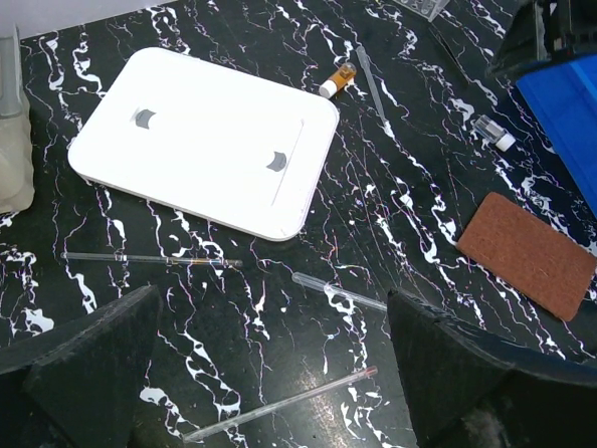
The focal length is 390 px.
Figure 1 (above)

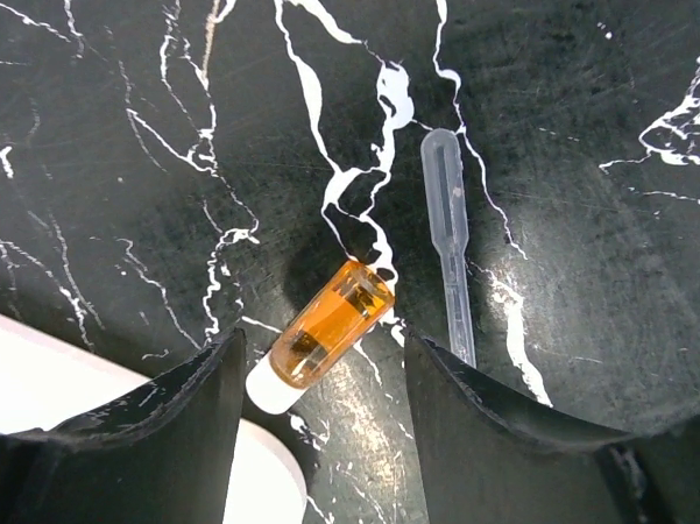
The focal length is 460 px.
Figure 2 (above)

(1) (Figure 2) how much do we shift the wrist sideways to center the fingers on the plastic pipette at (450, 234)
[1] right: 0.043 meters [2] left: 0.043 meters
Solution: 1
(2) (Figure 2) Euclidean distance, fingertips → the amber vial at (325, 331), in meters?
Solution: 0.014 meters
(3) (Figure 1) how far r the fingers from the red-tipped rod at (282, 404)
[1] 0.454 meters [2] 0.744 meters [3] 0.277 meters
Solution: 3
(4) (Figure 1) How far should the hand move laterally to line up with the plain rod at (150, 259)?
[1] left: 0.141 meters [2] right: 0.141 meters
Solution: 1
